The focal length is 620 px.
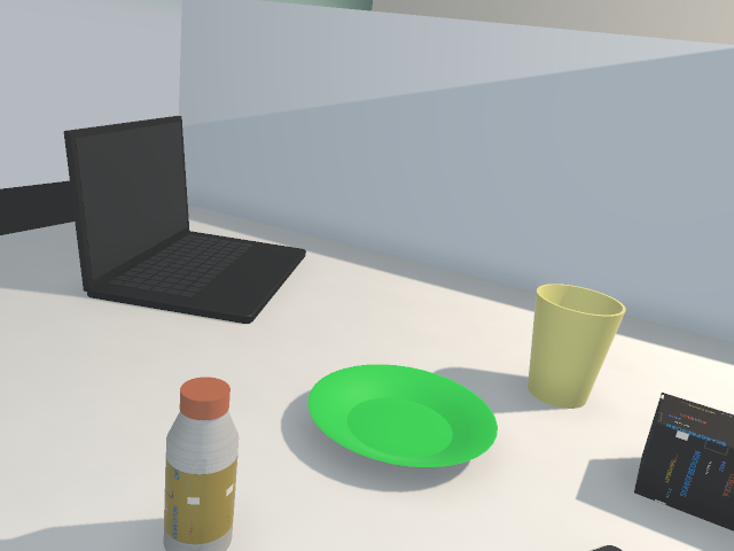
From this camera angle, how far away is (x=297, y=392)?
24.34 inches

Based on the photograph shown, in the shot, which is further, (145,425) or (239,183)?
(239,183)

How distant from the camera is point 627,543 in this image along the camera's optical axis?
46.7cm

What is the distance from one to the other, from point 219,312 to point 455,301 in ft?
1.179

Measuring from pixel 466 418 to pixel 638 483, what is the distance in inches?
6.12

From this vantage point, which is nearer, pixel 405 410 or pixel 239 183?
pixel 405 410

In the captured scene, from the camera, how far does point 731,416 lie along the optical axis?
0.534 m

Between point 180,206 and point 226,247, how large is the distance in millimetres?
108

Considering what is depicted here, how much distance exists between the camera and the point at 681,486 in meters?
0.508

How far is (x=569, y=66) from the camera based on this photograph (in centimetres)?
91.9

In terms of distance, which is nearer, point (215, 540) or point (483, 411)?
point (215, 540)

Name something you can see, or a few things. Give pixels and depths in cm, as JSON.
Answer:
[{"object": "plate", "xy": [403, 416], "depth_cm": 59.2}, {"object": "bottle", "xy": [201, 470], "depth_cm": 37.5}, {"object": "laptop", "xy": [153, 229], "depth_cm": 92.8}, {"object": "cup", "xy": [570, 342], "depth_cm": 62.5}]

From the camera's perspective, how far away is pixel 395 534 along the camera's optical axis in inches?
17.53

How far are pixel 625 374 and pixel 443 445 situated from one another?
1.058 feet

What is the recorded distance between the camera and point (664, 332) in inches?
36.13

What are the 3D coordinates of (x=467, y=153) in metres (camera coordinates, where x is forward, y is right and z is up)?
(1.015, 0.165, 0.200)

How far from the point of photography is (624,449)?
0.594 m

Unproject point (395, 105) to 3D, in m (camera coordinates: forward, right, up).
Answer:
(1.049, 0.048, 0.289)
